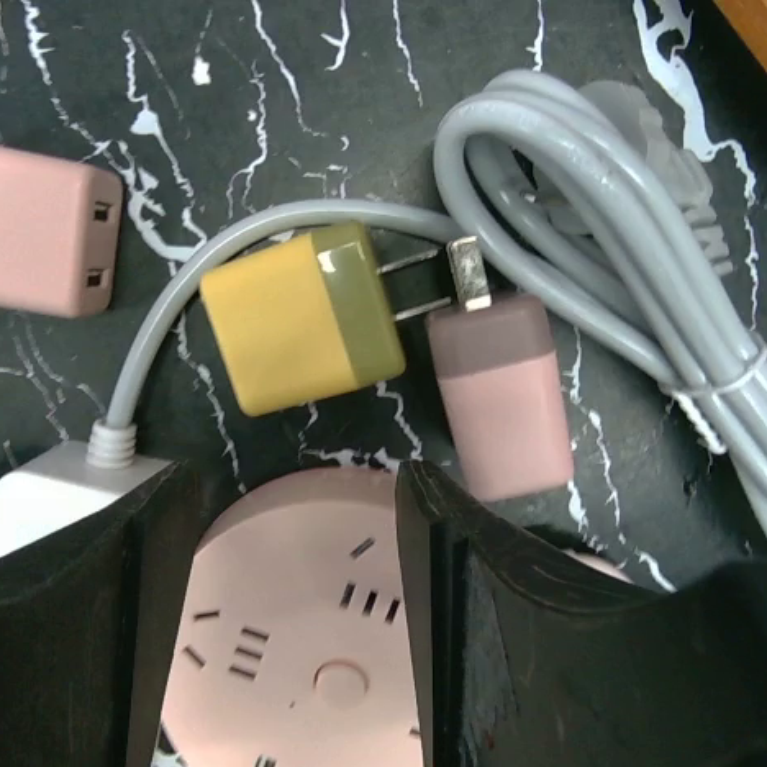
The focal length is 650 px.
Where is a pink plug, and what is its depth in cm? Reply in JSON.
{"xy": [503, 402], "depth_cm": 14.6}
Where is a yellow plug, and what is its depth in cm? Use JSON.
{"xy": [300, 320], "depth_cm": 16.1}
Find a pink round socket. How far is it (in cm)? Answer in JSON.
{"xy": [300, 658], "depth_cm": 17.6}
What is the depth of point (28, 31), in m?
0.179
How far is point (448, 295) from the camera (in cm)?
18.2
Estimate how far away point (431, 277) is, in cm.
18.2
